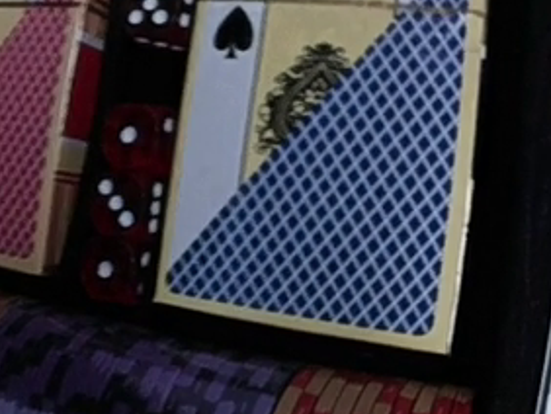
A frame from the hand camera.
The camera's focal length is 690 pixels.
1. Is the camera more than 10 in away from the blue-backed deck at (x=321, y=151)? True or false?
False
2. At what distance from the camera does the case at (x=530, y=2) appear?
4.8 in
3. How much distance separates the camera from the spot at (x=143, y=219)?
6.2 in
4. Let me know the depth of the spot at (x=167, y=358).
5.4 in
